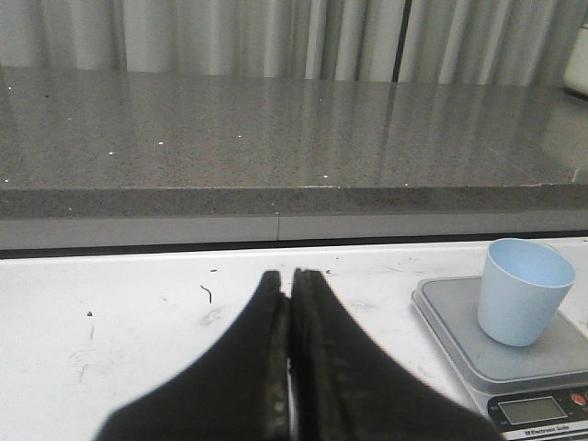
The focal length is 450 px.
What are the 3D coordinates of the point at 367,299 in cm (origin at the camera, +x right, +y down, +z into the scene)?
(8.6, 11.8, 53.5)

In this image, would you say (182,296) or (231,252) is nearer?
(182,296)

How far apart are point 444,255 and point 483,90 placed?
735mm

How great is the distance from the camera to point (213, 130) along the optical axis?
76.2 cm

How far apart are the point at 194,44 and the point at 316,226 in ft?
2.323

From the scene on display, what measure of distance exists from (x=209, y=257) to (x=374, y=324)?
0.746ft

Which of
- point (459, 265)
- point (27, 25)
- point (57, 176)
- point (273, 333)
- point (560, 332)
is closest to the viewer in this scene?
point (273, 333)

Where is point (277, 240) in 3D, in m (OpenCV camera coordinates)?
(-0.025, 0.056, 0.631)

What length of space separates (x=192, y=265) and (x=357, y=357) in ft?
1.697

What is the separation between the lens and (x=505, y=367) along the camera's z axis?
1.331ft

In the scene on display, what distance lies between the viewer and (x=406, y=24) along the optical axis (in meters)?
1.162

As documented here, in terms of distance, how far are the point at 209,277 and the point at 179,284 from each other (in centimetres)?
3.6

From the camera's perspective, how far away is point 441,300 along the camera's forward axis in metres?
0.483

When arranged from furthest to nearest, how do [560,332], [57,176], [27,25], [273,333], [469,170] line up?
[27,25]
[469,170]
[57,176]
[560,332]
[273,333]

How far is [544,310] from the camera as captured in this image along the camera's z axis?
0.398m

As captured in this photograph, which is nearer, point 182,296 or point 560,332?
point 560,332

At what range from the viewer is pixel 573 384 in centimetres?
41.1

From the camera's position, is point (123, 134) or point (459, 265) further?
point (123, 134)

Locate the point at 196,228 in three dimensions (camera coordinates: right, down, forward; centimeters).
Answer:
(-13.0, 3.7, 59.2)

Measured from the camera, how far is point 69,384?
40.2cm

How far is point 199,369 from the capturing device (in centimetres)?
7.0

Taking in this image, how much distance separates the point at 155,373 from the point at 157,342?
0.040 metres

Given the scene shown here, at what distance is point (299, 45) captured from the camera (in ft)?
3.804
